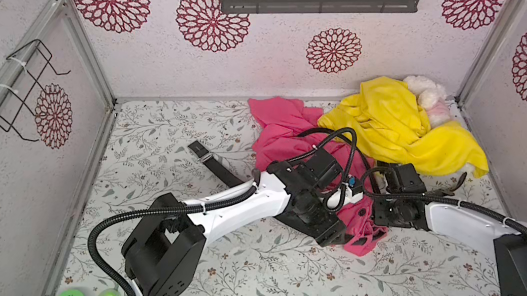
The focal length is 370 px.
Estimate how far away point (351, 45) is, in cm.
113.3
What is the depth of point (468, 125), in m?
1.23
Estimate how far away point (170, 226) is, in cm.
52.6
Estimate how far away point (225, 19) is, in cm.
105.2
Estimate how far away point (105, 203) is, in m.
0.99
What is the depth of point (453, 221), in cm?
60.2
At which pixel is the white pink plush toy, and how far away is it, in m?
(440, 108), 1.069 m
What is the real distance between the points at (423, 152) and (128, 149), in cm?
83.9
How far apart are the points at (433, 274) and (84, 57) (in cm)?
111.3
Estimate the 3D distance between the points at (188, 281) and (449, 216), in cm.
42.4
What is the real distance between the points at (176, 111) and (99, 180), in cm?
31.4
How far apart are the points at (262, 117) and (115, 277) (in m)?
0.70
